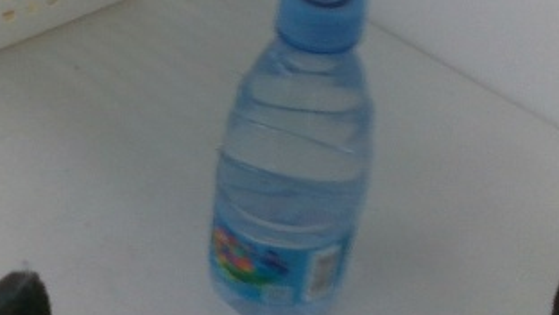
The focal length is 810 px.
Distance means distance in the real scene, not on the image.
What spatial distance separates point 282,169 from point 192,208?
0.488 ft

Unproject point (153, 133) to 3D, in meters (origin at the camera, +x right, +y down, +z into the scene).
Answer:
(-0.076, -0.015, 0.485)

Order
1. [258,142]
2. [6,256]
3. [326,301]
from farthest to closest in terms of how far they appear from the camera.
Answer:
[6,256] > [326,301] > [258,142]

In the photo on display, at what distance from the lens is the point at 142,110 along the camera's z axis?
1.642 ft

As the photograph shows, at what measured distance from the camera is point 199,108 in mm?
509

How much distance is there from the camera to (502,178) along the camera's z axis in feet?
1.646

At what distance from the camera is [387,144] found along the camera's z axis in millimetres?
511

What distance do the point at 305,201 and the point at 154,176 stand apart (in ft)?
0.540

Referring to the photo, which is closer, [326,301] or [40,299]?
[40,299]

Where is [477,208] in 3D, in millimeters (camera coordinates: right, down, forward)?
(116, 30, 479)

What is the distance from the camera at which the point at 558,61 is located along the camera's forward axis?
0.493 meters

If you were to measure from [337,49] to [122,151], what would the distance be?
8.66 inches

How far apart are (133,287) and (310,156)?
0.474 ft

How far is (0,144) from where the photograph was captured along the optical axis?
0.461 metres

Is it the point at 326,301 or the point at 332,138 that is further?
the point at 326,301

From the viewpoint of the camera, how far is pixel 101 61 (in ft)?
1.736

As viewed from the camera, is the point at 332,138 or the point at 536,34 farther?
the point at 536,34

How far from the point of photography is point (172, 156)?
47.4cm

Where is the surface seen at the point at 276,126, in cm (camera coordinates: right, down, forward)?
(-0.1, -1.2, 29.8)

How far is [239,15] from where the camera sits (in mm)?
592

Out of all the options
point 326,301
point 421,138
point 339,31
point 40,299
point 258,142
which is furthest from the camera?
point 421,138

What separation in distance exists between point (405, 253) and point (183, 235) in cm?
12.1

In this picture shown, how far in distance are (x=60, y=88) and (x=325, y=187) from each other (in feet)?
0.821
